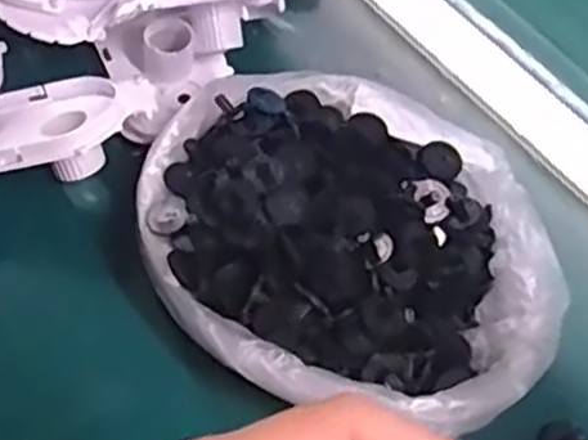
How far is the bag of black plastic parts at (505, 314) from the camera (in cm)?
40.4
